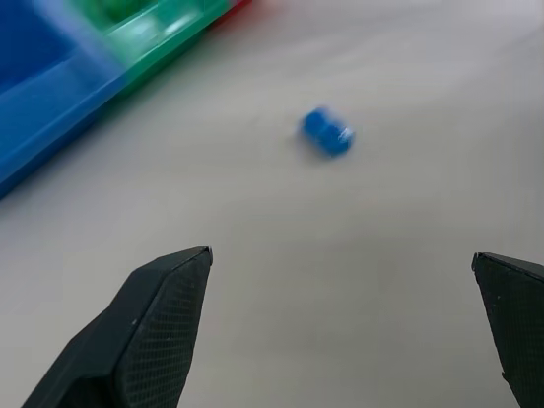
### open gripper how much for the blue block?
2 cm.

